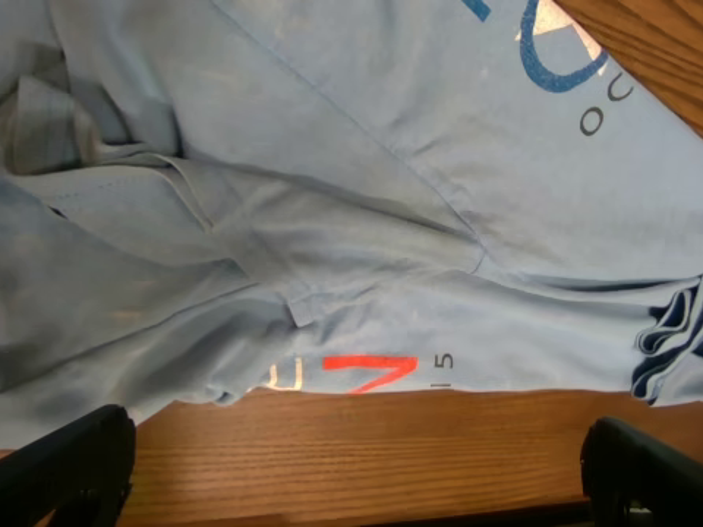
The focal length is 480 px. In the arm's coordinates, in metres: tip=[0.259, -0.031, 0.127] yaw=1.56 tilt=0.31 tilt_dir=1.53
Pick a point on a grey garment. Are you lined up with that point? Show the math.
Grey garment: at (240, 195)
Spot straight below the gripper: (271, 221)
Error right in the picture ≈ -0.012 m
Error up in the picture ≈ 0.013 m
Picture right, in the arm's axes = (cos(yaw), sin(yaw)) = (cos(1.56), sin(1.56)) = (0.011, 1.000)
Picture up, in the arm's axes = (-sin(yaw), cos(yaw)) = (-1.000, 0.011)
Move = error right × picture right + error up × picture up = -0.012 × (0.011, 1.000) + 0.013 × (-1.000, 0.011) = (-0.013, -0.012) m
Goal = tip + move = (0.259, -0.031) + (-0.013, -0.012) = (0.246, -0.043) m
Length of the move = √((-0.013)² + (-0.012)²) = 0.018 m
Lined up (within 0.02 m)? 0.018 < 0.02, so yes
